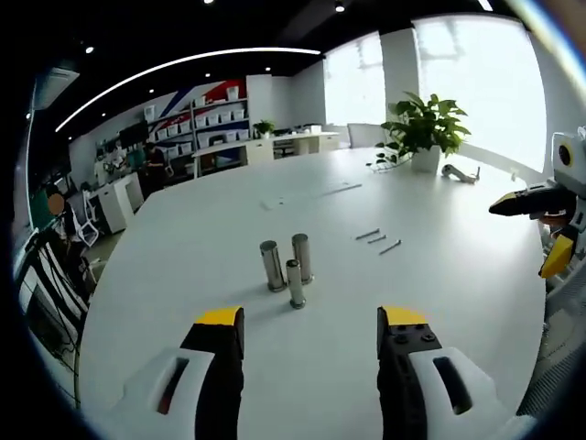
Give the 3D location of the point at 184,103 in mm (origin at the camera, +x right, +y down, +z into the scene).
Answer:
(-3223, -3216, 3659)

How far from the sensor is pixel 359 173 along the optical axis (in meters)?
0.69

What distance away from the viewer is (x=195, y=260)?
0.29 metres

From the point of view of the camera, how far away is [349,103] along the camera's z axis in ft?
10.52

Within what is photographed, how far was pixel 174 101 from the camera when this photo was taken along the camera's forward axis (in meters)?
3.49

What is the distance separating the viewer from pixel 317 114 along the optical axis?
13.766ft

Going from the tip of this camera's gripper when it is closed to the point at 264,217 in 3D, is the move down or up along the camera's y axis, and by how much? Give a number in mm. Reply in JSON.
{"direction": "up", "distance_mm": 73}

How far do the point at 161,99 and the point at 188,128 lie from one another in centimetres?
136.6

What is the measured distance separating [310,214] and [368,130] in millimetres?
1569

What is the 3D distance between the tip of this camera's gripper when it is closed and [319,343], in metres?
0.08

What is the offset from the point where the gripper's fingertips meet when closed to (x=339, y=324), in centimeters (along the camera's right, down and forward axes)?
(3.2, 4.8, 7.0)

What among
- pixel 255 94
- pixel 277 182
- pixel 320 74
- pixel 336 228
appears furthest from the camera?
pixel 255 94

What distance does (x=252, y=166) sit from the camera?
934 mm

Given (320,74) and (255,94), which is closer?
(320,74)

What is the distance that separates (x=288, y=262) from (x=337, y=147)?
11.502ft

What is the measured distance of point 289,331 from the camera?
181 mm

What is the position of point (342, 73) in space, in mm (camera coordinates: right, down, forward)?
(750, -3043, 3016)

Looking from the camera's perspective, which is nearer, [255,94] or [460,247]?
[460,247]

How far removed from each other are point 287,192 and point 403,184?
1.224 feet

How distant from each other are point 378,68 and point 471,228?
3.37m

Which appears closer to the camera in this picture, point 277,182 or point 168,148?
point 277,182

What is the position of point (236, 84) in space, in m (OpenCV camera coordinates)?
(-1.897, -3.825, 4.075)

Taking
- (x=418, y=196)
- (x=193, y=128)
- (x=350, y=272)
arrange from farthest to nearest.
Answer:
(x=193, y=128)
(x=418, y=196)
(x=350, y=272)

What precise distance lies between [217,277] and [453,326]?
1.047 ft

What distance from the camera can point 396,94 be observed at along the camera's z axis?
2.14m

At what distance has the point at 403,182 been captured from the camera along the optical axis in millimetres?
581

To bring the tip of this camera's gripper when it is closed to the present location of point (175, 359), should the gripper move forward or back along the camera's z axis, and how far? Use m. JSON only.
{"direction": "back", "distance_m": 0.067}
